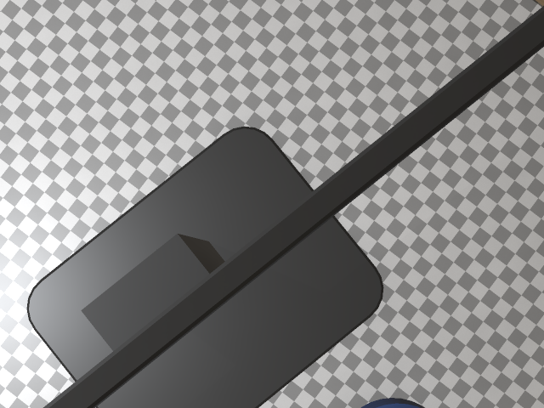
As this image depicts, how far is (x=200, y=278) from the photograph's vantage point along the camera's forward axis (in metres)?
0.443

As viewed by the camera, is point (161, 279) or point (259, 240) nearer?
point (259, 240)

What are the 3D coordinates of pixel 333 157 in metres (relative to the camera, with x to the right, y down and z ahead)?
(0.045, -0.034, 0.728)

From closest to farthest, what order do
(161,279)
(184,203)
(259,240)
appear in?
(259,240)
(161,279)
(184,203)

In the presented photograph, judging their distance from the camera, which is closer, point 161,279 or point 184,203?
point 161,279

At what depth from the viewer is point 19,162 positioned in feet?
2.379

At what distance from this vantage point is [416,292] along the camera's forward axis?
2.374 ft

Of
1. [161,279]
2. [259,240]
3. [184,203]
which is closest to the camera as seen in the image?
[259,240]

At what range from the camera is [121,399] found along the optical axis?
0.707m

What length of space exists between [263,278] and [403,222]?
0.363 feet

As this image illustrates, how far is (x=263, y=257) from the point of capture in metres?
0.254

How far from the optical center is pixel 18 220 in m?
0.723

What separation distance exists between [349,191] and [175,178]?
470mm

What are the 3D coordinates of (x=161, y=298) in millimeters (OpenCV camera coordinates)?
(-50, 42, 443)

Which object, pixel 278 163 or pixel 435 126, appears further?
pixel 278 163

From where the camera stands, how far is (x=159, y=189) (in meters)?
0.715

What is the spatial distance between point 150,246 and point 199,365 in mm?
93

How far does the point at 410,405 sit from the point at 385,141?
46.5cm

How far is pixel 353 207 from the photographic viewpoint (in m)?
0.726

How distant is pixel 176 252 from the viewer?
0.444 meters

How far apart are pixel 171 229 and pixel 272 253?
466mm

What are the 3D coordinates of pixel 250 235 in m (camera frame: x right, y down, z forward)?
(-0.016, 0.022, 0.714)

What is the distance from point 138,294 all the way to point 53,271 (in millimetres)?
287
